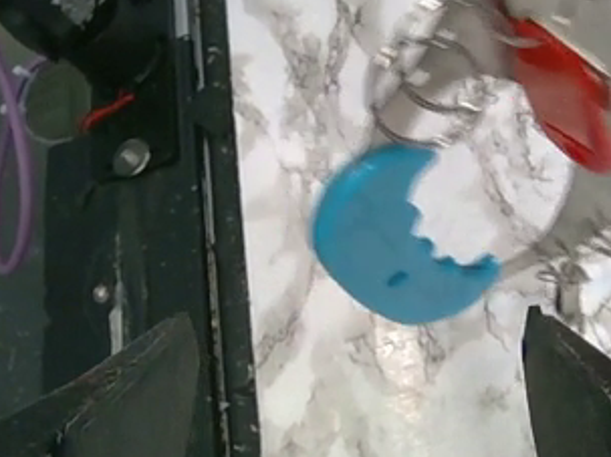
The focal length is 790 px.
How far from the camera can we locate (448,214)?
0.475 metres

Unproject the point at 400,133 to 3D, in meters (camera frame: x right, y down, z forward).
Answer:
(0.019, -0.019, 0.159)

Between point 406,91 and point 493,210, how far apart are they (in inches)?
12.84

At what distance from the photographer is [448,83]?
14.9 centimetres

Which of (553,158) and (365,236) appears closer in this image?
(365,236)

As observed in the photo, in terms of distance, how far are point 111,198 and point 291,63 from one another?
6.34 inches

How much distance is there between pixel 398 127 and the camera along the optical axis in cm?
15.8

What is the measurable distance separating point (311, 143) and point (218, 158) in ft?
0.235

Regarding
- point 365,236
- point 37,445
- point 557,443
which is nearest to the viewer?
point 37,445

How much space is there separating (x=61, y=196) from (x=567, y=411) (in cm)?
54.4

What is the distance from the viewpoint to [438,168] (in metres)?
0.490

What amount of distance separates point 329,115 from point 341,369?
0.174 metres

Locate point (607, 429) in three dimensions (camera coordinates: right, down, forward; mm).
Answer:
(35, 24, 89)

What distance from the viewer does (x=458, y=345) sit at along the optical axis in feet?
1.455

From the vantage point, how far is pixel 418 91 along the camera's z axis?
15.2 cm

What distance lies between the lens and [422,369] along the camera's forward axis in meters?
0.447

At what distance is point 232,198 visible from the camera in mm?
549

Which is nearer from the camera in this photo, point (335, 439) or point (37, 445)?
point (37, 445)

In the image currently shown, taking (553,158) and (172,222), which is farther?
(172,222)

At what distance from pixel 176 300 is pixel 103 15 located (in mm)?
201

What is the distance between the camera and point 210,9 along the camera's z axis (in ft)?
2.034

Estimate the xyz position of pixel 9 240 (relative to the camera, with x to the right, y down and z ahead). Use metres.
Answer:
(-0.218, 0.009, 0.611)

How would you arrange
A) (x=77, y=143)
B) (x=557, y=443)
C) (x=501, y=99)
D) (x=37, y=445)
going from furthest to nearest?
(x=77, y=143), (x=501, y=99), (x=557, y=443), (x=37, y=445)
